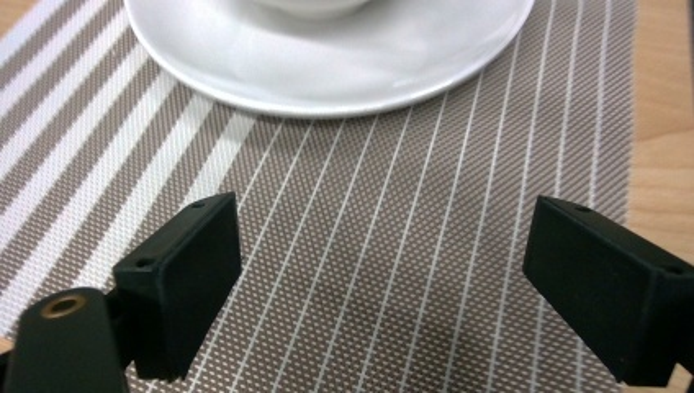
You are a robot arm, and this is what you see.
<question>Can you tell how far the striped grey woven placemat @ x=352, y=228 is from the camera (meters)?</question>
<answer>roughly 0.134 m</answer>
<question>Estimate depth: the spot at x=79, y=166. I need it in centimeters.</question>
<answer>roughly 15.1 cm</answer>
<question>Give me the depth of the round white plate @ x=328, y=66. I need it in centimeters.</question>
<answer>roughly 16.2 cm</answer>
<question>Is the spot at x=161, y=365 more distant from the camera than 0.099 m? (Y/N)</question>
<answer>N</answer>
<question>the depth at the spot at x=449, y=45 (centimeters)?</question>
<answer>roughly 15.9 cm</answer>
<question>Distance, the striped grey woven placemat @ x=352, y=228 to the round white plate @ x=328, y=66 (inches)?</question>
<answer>roughly 3.0 in</answer>
